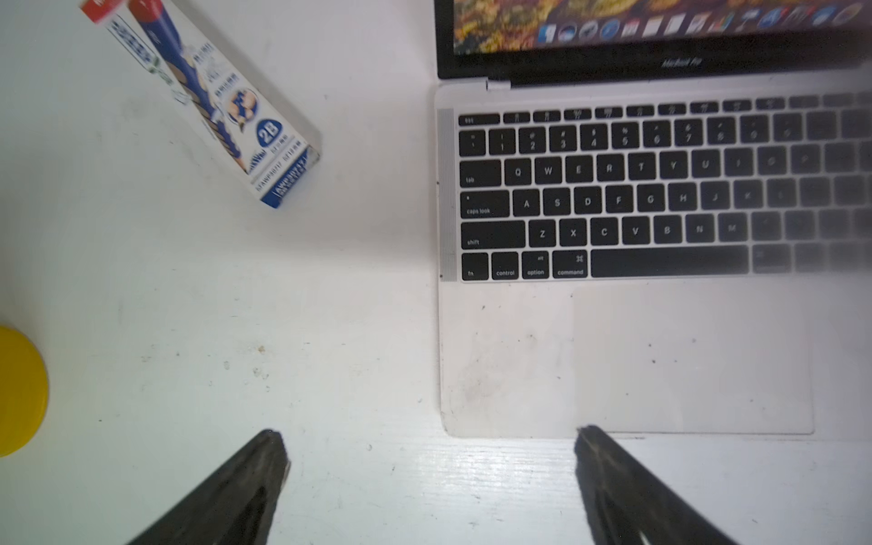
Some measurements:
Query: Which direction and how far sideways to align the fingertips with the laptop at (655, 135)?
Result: Best guess: 14.1 centimeters to the right.
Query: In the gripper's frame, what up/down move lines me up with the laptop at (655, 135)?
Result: Go 7.1 centimeters up.
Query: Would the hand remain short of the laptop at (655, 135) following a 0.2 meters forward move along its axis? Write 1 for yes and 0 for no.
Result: 0
